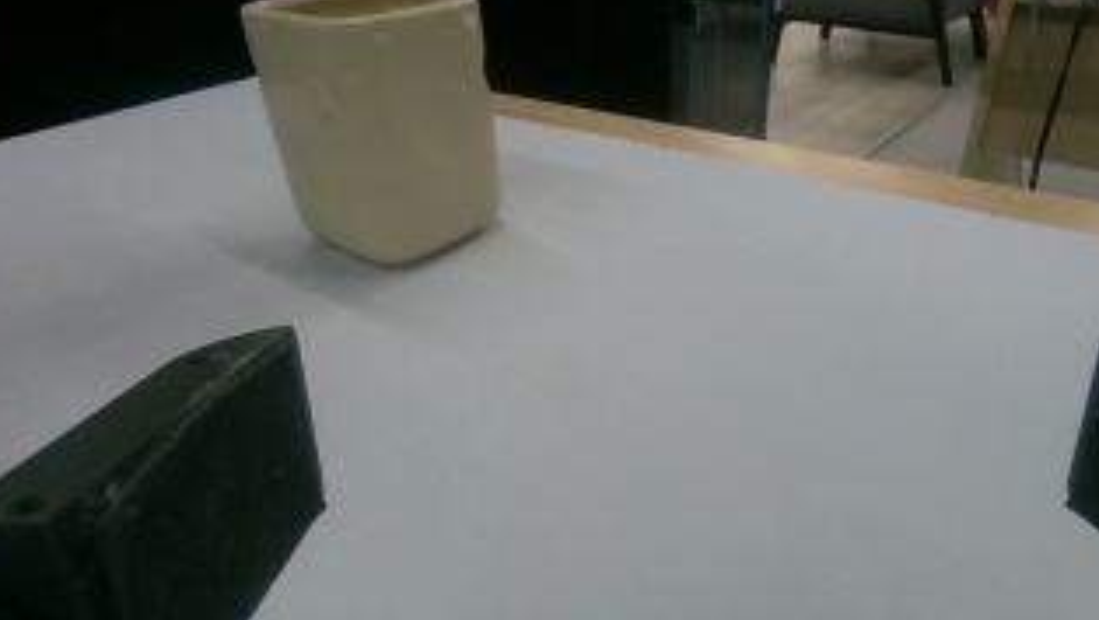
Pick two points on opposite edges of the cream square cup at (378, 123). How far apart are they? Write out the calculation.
Physical size ≈ 9.6 cm
Opposite edges: (278, 139), (492, 106)
Apparent size = √((492 - 278)² + (139 - 106)²) = 217 px
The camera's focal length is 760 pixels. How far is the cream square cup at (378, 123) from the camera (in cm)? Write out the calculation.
Distance = focal length · physical size / apparent size = 760 · 9.6 / 217 = 33.6 cm
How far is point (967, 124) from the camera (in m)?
2.68
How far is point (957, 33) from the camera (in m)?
3.73
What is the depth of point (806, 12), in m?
3.18
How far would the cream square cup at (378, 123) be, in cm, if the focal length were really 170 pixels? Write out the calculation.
Distance = focal length · physical size / apparent size = 170 · 9.6 / 217 = 7.5 cm
